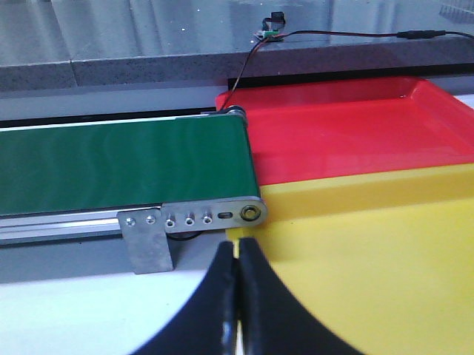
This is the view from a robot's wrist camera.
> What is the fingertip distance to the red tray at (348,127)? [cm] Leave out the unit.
43.7
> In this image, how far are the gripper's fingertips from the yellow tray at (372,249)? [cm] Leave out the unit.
23.8
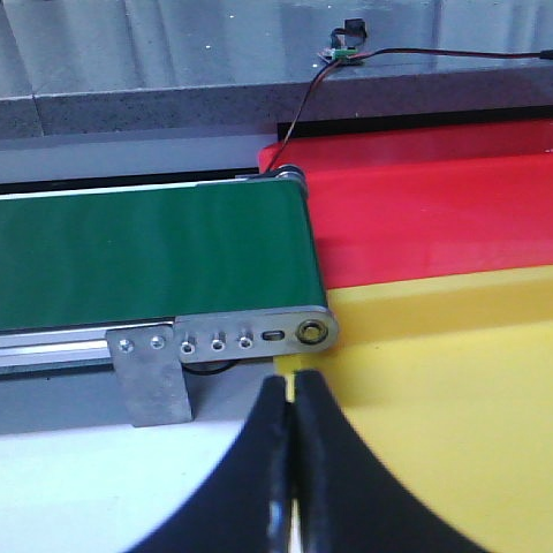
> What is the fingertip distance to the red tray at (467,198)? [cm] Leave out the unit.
44.0
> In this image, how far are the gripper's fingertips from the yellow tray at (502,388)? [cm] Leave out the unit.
23.9
